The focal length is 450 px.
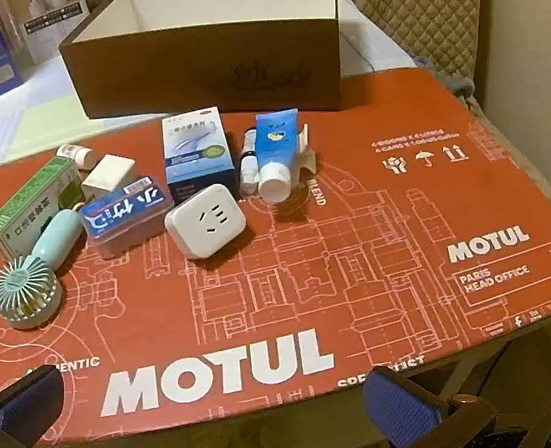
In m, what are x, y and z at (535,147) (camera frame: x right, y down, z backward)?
(0.660, -0.202, -1.025)

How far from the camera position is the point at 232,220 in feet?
1.306

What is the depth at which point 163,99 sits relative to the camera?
56.1 centimetres

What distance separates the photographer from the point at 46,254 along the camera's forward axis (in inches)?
15.33

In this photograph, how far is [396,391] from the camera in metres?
0.106

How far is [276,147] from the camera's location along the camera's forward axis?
0.443 metres

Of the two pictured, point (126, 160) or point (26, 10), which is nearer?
point (126, 160)

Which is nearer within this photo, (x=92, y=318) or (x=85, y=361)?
(x=85, y=361)

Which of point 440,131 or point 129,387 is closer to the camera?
point 129,387

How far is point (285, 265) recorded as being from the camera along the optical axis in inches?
15.52

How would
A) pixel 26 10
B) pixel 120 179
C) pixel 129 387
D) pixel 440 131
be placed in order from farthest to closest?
pixel 26 10 > pixel 440 131 > pixel 120 179 > pixel 129 387

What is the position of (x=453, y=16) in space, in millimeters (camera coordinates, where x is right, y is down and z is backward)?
(438, -498, -972)

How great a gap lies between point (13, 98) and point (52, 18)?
17.2 cm

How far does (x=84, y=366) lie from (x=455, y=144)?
0.439 m

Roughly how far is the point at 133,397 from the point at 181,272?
0.396 feet

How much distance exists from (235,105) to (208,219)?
0.735 ft

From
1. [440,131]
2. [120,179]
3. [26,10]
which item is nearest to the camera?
[120,179]

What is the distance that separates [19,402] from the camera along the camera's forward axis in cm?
8.7

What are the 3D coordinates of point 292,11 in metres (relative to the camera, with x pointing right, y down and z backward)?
(0.035, -0.342, -0.690)

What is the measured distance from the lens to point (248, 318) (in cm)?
36.0

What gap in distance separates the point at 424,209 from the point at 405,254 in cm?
6.0

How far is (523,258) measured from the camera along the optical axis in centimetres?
37.4

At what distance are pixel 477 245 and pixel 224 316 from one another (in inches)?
9.13
